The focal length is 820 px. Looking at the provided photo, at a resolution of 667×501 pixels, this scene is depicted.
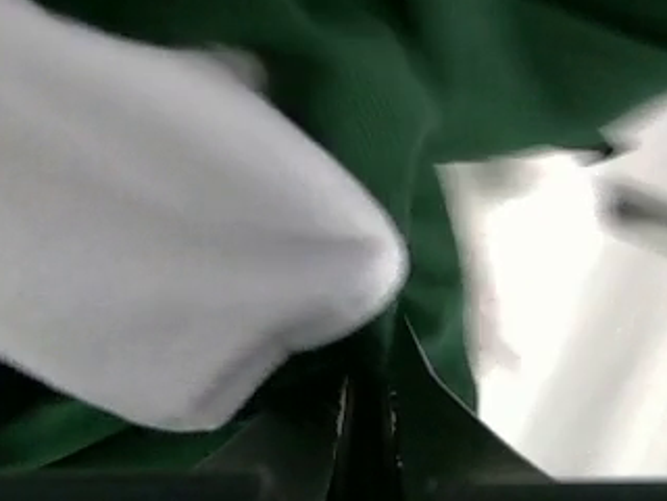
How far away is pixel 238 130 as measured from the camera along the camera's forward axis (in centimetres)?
11.2

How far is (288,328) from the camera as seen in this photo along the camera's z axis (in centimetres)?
11.7

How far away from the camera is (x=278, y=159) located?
11.3cm

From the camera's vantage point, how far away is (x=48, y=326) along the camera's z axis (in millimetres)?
119

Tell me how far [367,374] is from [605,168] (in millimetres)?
414

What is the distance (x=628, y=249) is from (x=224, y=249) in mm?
466

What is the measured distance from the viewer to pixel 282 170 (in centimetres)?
11.3

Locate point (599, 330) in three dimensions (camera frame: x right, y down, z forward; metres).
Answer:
(0.181, 0.054, 0.546)

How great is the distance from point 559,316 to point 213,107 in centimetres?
43.1

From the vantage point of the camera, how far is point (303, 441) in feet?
0.284

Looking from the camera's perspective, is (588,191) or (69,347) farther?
(588,191)

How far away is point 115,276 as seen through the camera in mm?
118

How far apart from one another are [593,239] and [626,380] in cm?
14.6

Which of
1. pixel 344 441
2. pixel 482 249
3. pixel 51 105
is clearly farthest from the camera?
pixel 482 249

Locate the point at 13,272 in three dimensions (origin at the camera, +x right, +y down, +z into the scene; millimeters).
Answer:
(-45, 3, 118)

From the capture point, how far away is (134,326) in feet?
0.391

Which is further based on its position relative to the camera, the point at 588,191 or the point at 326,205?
the point at 588,191

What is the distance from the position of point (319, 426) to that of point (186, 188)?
41mm

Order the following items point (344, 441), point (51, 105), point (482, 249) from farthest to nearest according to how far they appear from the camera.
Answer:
point (482, 249), point (51, 105), point (344, 441)

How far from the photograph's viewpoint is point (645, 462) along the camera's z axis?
0.659 m

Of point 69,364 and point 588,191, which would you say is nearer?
point 69,364

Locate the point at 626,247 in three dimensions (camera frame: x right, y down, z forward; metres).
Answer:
(0.194, -0.002, 0.529)
